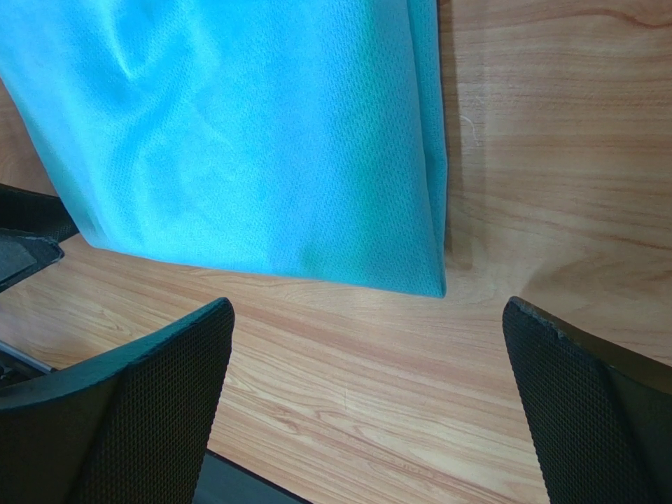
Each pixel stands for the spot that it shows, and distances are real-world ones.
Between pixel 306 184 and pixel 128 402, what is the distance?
0.095m

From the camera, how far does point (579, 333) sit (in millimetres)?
104

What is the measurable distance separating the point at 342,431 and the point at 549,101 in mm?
183

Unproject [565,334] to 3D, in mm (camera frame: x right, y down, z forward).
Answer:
(54, 20, 102)

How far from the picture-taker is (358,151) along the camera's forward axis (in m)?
0.144

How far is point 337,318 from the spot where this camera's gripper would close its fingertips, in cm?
6.0

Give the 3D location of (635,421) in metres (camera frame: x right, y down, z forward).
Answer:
(0.050, 0.028, 0.071)

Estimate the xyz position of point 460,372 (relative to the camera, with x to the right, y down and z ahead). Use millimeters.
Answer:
(50, 48, 177)

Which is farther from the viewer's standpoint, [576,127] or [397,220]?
[397,220]

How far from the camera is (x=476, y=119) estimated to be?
139 millimetres

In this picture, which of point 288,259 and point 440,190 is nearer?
point 440,190

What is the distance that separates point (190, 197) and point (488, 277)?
5.14 inches

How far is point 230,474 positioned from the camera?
319 millimetres

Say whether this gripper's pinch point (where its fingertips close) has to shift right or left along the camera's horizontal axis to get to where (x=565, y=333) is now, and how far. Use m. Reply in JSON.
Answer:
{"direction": "right", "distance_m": 0.043}

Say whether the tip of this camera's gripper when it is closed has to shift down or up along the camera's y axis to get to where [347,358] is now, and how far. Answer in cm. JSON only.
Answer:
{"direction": "down", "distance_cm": 3.3}

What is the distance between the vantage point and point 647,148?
114 millimetres

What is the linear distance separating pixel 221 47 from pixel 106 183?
103mm

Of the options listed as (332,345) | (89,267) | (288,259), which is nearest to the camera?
(288,259)

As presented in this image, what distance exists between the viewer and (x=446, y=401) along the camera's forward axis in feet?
0.612

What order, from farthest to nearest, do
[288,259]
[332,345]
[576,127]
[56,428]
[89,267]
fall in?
1. [89,267]
2. [332,345]
3. [288,259]
4. [576,127]
5. [56,428]

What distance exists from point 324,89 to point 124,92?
4.33 inches

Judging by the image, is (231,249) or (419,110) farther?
(231,249)

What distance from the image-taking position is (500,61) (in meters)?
0.129

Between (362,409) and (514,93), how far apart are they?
6.21 inches

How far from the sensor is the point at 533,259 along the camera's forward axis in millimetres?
143

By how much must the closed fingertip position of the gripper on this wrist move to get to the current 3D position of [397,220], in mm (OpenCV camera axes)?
(9, -27, -2)

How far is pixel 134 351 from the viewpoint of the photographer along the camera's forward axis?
0.102 metres
